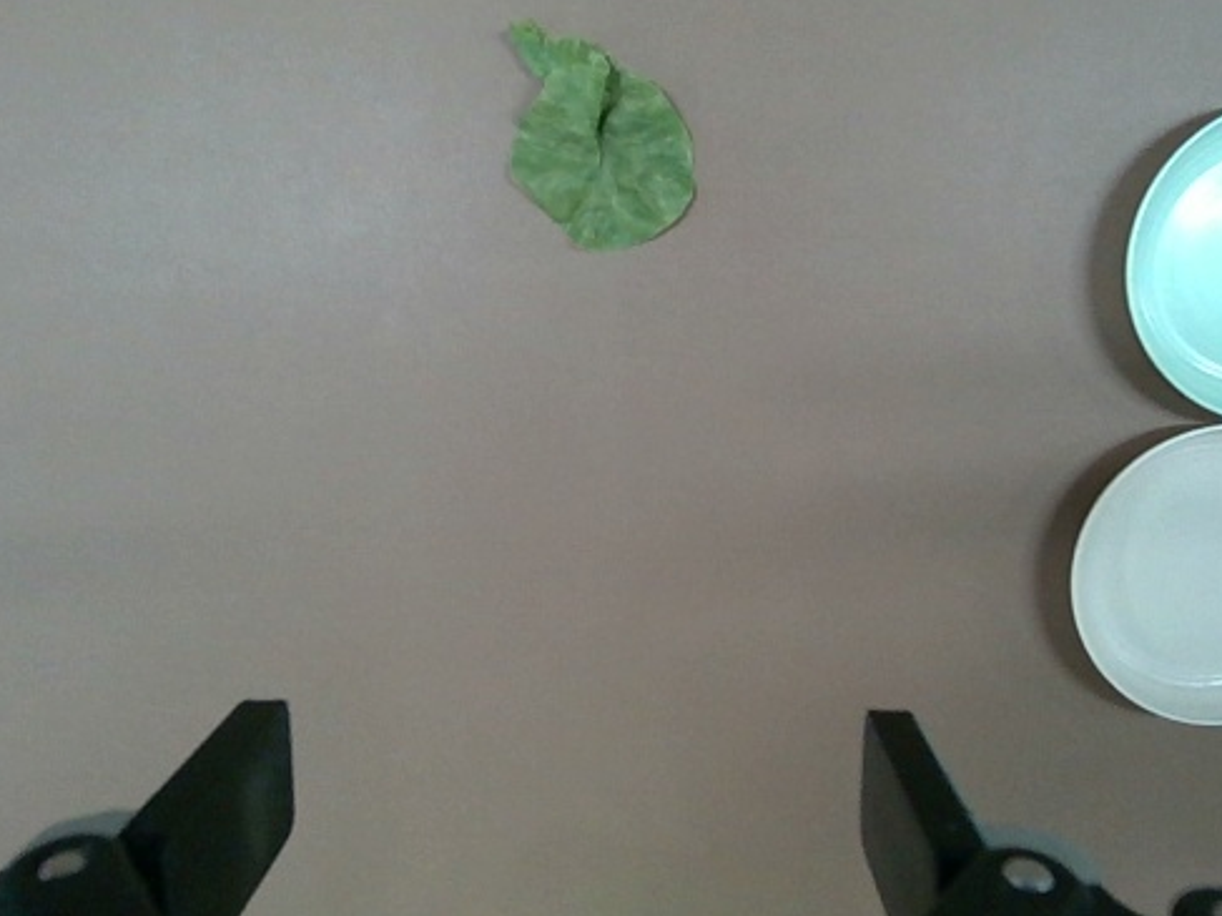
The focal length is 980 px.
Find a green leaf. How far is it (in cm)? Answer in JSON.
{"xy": [600, 154], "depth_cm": 59.7}
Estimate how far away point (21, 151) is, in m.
0.605
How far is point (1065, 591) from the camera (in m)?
0.635
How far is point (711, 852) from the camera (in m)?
0.663
